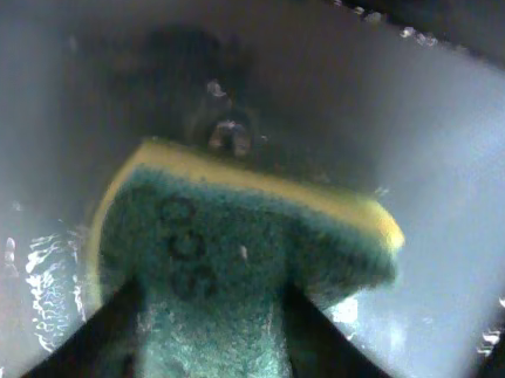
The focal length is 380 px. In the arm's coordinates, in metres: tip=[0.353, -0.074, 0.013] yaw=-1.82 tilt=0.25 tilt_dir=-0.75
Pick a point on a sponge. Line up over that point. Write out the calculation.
Sponge: at (231, 251)
Spot straight below the gripper: (209, 303)
Offset right in the picture ≈ 0.003 m
Offset up in the picture ≈ 0.019 m
Picture right, in the arm's axes = (cos(yaw), sin(yaw)) = (cos(-1.82), sin(-1.82)) = (-0.247, -0.969)
Picture up, in the arm's axes = (-sin(yaw), cos(yaw)) = (0.969, -0.247)
Move = offset right · picture right + offset up · picture up = 0.003 · (-0.247, -0.969) + 0.019 · (0.969, -0.247) = (0.018, -0.008) m
Target = tip + move = (0.353, -0.074) + (0.018, -0.008) = (0.371, -0.082) m
Length of the move = √(0.018² + (-0.008)²) = 0.01970 m
Lined up before moving (within 0.02 m)? 0.01970 < 0.02, so yes
